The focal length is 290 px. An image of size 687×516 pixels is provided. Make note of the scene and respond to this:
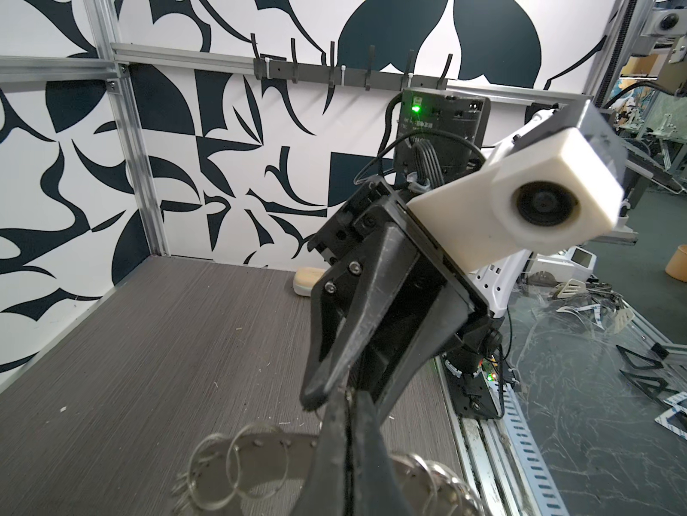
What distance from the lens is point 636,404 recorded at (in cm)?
52.3

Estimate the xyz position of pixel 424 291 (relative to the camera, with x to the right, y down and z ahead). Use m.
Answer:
(0.041, 0.016, 0.146)

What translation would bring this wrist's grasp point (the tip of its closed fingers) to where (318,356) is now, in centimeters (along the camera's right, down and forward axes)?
(-1.0, -1.0, 2.3)

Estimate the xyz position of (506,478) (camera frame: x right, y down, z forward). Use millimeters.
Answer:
(230, 291, 416)

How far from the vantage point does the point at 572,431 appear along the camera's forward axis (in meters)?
0.476

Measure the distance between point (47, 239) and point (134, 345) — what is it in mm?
243

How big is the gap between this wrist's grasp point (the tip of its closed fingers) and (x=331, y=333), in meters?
0.044

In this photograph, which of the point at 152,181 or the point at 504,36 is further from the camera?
the point at 152,181

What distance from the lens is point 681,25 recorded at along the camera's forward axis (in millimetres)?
485

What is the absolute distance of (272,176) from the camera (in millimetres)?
720

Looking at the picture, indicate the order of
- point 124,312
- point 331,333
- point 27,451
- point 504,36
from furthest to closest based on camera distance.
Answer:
1. point 124,312
2. point 504,36
3. point 27,451
4. point 331,333

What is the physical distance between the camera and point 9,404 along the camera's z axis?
1.450 feet

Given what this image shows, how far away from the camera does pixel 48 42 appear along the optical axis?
48.8cm

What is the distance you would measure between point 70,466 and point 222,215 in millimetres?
534

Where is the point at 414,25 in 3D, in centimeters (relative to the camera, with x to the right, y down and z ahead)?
(14.0, -43.3, 55.3)

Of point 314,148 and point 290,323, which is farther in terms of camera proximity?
point 314,148

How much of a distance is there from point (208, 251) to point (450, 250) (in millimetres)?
820

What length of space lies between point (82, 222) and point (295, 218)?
0.449 metres

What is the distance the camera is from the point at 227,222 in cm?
79.0

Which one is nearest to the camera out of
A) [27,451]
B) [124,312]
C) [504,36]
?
[27,451]

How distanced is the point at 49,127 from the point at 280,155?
1.368 ft

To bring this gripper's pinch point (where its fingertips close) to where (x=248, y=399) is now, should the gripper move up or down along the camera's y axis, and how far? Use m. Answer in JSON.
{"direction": "down", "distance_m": 0.167}

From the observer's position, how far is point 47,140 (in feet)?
1.683

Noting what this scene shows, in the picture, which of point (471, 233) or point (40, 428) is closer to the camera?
point (471, 233)

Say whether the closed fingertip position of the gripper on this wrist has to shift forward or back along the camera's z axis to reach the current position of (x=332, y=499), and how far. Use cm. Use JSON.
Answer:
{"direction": "back", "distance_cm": 3.9}

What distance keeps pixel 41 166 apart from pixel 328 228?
2.095 ft

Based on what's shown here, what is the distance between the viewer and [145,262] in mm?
761
